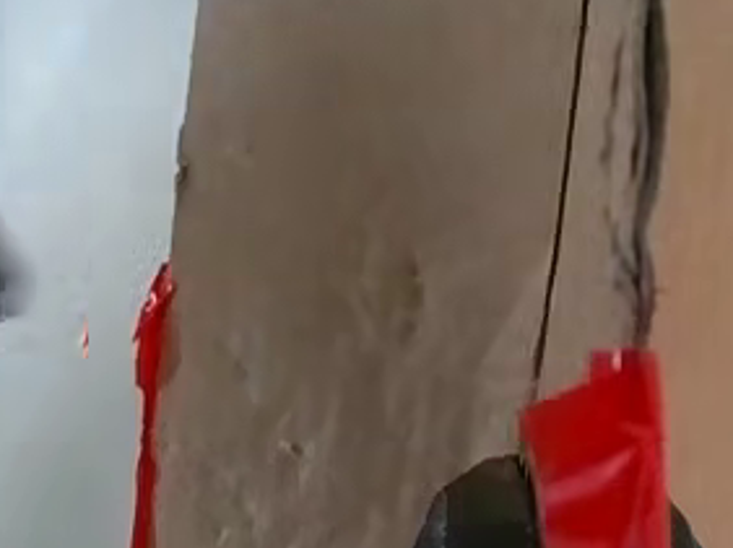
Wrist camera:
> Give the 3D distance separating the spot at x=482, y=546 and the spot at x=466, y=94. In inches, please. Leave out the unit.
2.3
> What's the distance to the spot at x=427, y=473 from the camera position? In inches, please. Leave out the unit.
4.4
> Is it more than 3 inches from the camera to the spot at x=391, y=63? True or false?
true
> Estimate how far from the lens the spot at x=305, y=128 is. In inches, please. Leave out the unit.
5.1
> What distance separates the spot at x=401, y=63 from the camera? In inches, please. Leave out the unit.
4.8
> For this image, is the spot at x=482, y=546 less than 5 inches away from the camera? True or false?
true
